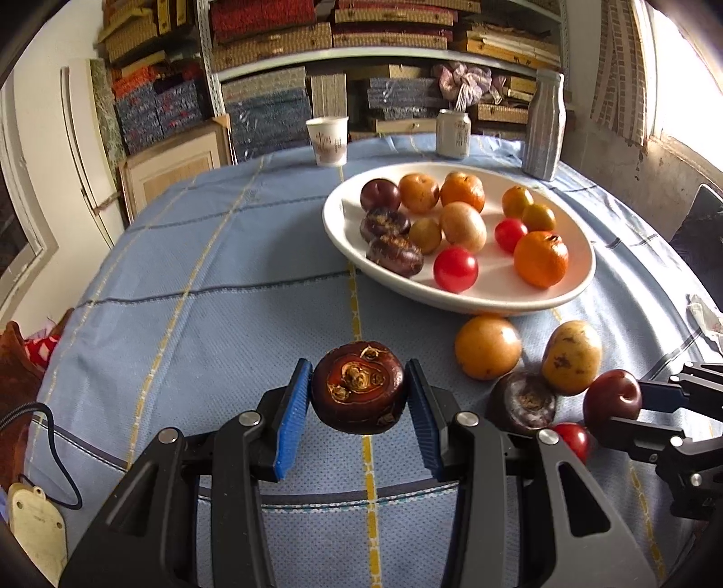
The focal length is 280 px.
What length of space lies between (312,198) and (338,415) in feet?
1.002

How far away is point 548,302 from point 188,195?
54.5cm

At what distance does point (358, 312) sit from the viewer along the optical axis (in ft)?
0.637

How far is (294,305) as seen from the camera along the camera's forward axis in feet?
0.672

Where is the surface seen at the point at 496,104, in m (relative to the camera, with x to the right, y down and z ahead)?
(0.672, -0.932, 0.974)

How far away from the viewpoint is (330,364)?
11.2cm

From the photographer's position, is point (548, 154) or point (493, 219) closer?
point (493, 219)

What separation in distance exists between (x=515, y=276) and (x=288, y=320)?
0.179 metres

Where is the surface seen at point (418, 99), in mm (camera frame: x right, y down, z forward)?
(290, -943, 1051)

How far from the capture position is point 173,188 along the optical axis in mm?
464

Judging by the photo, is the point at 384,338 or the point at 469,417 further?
the point at 384,338

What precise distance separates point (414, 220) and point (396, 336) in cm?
14.0

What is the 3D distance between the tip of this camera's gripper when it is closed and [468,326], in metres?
0.067

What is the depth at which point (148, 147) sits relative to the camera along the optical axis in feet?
3.132

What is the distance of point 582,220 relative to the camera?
0.917 ft

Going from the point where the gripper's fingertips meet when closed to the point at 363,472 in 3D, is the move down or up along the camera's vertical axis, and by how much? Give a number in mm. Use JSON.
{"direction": "down", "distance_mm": 51}

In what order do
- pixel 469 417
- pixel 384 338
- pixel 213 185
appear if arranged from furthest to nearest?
1. pixel 213 185
2. pixel 384 338
3. pixel 469 417

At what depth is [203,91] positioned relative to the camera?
0.890 meters

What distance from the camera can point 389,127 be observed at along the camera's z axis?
1125mm

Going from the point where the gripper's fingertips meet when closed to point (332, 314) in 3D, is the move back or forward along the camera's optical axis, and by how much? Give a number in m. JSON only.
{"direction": "forward", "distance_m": 0.065}

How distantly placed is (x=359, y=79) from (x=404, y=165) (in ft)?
3.788

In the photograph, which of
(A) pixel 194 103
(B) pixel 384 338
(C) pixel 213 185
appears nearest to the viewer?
(B) pixel 384 338

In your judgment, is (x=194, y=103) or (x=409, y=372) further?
(x=194, y=103)

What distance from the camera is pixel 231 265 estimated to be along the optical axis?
0.248 meters

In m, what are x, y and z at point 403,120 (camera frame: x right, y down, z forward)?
(0.218, -0.838, 1.107)

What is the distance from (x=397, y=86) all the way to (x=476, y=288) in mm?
1273

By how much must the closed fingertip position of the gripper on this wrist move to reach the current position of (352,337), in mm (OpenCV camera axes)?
(-3, -9, 49)
